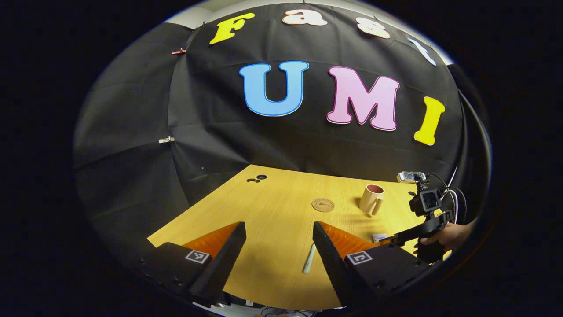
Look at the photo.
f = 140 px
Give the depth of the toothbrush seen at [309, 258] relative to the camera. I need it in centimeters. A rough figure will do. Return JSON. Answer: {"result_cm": 27}
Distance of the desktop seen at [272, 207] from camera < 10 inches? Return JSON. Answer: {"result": false}
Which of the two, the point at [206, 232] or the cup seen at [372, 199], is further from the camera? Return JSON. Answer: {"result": "cup seen at [372, 199]"}
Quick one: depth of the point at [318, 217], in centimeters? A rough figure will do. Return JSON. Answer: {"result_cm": 44}
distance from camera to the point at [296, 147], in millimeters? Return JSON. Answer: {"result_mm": 708}
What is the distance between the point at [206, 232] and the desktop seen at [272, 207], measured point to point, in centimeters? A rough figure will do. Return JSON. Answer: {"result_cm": 25}
